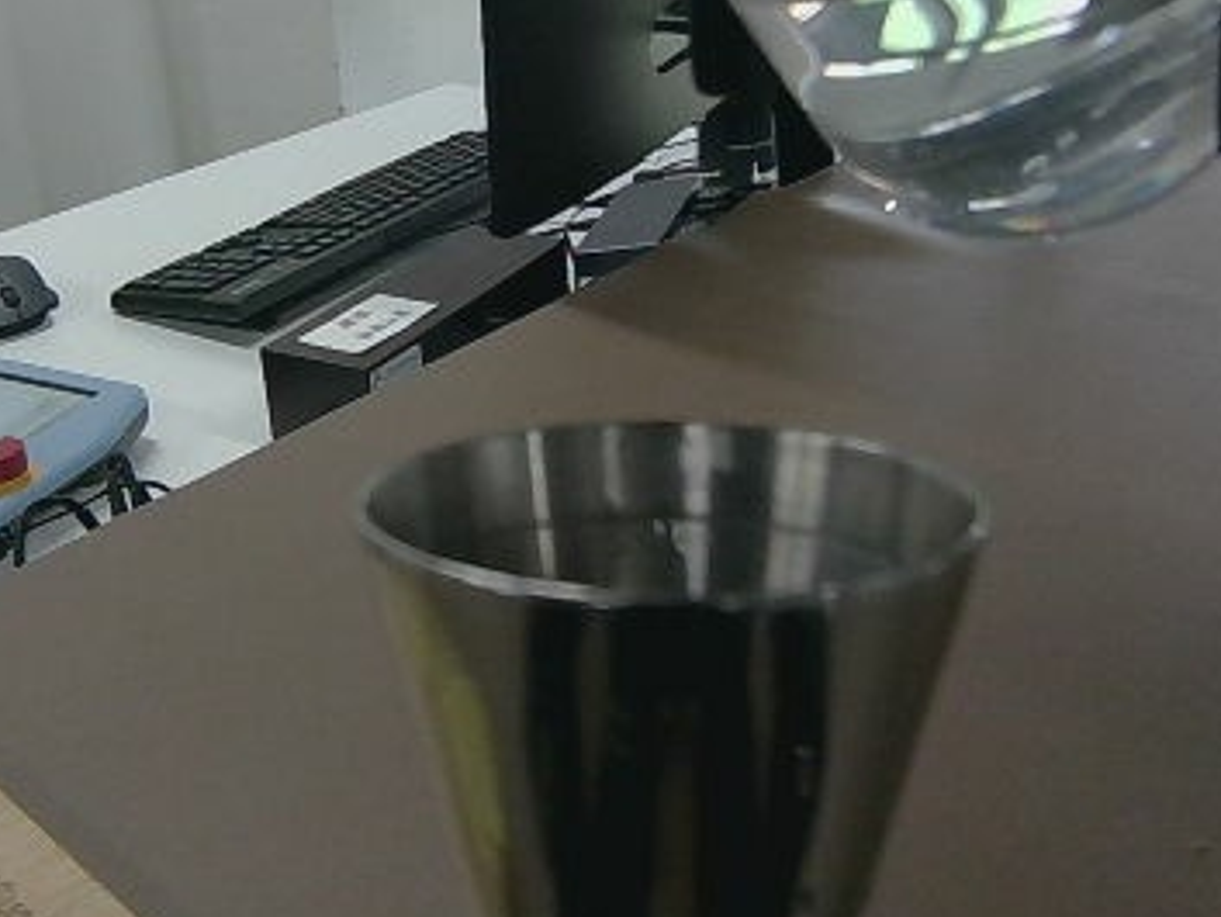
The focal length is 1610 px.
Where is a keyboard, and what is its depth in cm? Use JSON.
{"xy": [292, 257], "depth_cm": 121.6}
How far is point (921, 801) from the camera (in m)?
0.498
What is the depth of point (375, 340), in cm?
95.7
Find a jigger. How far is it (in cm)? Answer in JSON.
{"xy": [676, 628], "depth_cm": 14.7}
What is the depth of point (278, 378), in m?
0.953
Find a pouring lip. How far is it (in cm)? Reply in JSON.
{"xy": [952, 551], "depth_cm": 19.3}
